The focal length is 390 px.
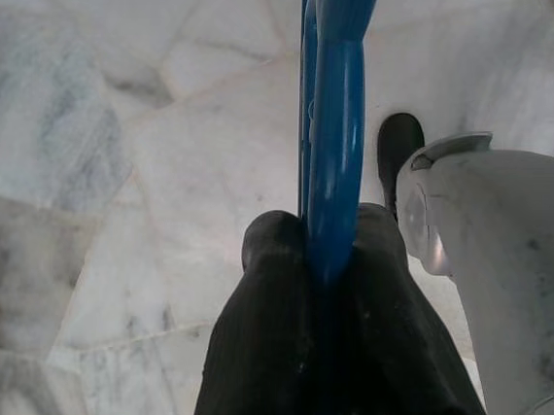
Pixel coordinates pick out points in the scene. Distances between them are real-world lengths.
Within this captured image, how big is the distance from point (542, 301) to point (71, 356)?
2.848 ft

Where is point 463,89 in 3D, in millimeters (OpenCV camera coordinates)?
(272, -171, 564)

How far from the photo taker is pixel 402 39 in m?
0.562

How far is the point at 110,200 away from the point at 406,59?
541mm

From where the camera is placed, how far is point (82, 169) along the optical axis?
2.282 ft

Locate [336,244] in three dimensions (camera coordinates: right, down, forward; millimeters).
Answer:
(10, 6, 68)

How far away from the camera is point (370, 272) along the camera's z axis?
2.62 inches

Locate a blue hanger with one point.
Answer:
[336,93]

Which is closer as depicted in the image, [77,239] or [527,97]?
[527,97]

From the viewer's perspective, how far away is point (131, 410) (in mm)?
795

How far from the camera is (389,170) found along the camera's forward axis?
587 mm

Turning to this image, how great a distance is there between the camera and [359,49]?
64 mm

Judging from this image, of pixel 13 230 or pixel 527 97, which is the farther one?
pixel 13 230

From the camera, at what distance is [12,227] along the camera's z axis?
0.741 meters

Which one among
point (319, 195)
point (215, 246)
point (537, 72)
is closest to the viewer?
point (319, 195)

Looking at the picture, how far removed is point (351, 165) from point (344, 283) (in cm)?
2.1

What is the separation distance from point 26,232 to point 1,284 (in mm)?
128

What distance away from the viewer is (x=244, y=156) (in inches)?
25.43
